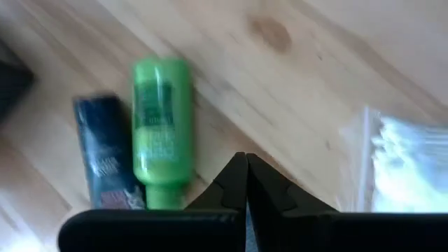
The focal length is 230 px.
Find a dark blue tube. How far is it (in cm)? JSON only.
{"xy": [107, 162], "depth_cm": 14.8}
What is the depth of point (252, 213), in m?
0.089
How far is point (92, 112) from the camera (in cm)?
14.7
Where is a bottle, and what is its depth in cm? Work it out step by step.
Pixel: (162, 131)
Edge pixels: (132, 133), (193, 133)
Apparent span = 193 - 132 = 61 px
True span ≈ 3.9 cm
Depth = focal length × true span / apparent span = 230 × 3.9 / 61 = 14.7 cm
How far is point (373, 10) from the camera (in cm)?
14.8
